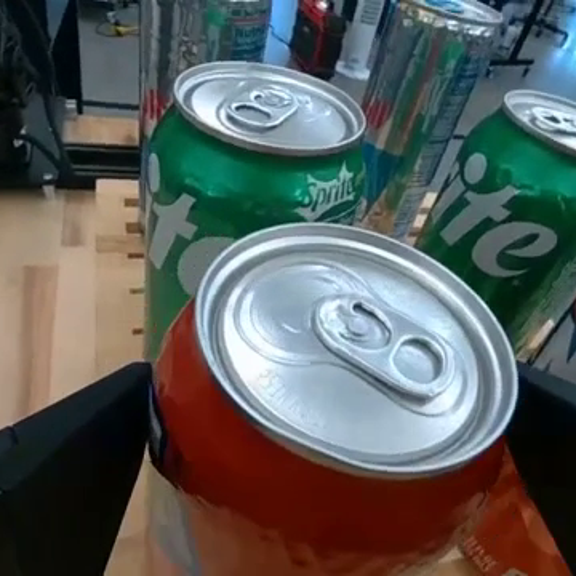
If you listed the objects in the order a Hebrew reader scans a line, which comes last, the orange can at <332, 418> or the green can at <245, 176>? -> The green can
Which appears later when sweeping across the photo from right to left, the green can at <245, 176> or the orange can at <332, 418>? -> The green can
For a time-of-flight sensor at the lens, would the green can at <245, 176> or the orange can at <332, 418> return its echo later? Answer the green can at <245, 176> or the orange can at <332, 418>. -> The green can
